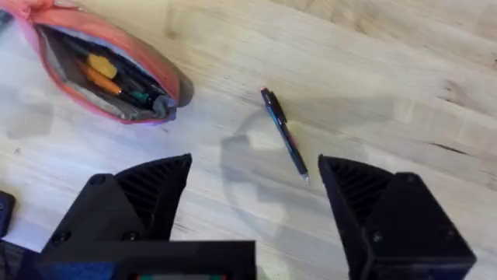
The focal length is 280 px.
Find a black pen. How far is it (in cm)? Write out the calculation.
Pixel: (285, 134)
Edge pixels: (264, 88), (308, 180)
Size in the image = √((308 − 264)² + (180 − 88)²) = 102 px
True size ≈ 13.9 cm
Distance = focal length × true size ÷ size in the image = 280 × 13.9 ÷ 102 = 38.2 cm
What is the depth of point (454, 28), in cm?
36.8
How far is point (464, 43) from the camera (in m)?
0.369
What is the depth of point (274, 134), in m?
0.392
